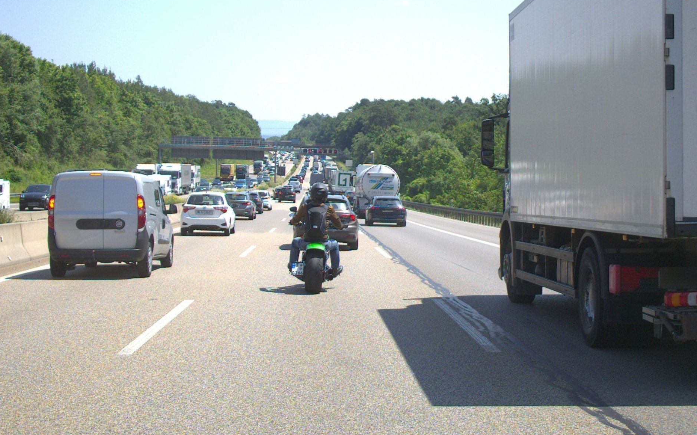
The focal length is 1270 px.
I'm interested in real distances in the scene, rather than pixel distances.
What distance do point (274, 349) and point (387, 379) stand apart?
2208 mm

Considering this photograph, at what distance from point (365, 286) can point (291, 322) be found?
19.3ft

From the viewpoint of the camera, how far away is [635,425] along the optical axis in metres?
8.57

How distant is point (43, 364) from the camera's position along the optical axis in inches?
447

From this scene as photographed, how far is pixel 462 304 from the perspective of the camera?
57.1 ft

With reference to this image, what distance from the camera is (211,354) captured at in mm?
12092

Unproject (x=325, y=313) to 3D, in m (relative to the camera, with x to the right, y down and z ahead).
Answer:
(-0.29, 1.21, 16.15)

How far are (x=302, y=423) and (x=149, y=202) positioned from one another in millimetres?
13656

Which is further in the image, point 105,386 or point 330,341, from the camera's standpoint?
point 330,341

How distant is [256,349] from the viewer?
40.9 ft

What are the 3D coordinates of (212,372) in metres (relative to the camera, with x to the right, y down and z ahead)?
(-1.16, 1.32, 10.81)

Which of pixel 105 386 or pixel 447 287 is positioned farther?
pixel 447 287

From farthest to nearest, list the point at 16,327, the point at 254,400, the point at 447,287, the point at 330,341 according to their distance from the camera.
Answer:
the point at 447,287, the point at 16,327, the point at 330,341, the point at 254,400

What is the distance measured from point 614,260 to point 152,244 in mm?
11252

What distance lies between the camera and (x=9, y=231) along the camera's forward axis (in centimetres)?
2543

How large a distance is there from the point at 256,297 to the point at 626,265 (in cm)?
803

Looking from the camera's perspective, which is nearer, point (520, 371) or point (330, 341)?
point (520, 371)

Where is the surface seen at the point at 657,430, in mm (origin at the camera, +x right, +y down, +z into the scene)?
(2024, 1386, 8312)

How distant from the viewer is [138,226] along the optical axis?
2153 centimetres

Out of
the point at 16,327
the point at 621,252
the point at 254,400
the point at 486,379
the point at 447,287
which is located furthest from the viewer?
the point at 447,287

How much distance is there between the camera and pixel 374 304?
57.3ft

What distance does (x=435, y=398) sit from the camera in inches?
379

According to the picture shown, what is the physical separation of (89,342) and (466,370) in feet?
13.4
